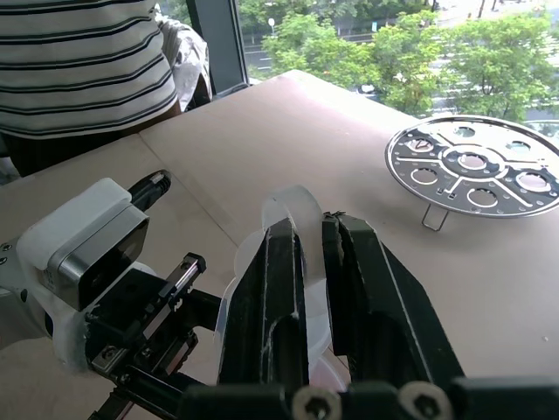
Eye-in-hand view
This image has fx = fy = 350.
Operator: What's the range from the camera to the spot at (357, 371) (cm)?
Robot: 6.9
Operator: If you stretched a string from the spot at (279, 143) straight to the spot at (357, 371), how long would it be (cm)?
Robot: 52.5
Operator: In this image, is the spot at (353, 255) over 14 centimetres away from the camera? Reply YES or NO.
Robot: NO
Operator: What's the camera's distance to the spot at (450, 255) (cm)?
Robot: 36.9
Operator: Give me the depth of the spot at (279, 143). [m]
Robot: 0.576
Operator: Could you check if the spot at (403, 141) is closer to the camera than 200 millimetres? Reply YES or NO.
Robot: NO
